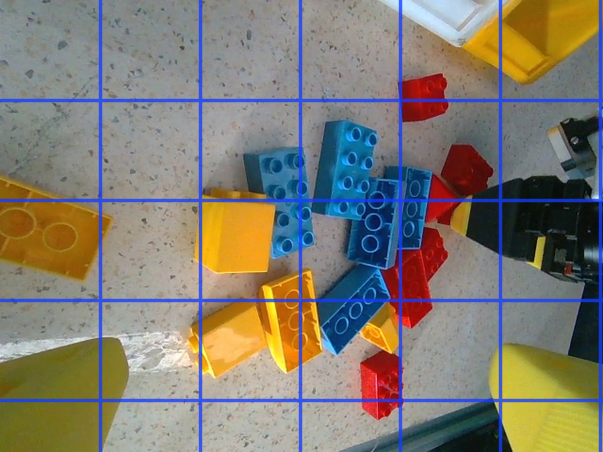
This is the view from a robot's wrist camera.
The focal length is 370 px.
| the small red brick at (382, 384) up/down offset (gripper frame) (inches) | 7.3 down |
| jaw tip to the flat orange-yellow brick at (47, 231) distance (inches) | 5.0 |
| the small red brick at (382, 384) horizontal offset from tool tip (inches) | 2.5 to the right |
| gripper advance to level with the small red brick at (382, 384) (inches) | 5.7 |
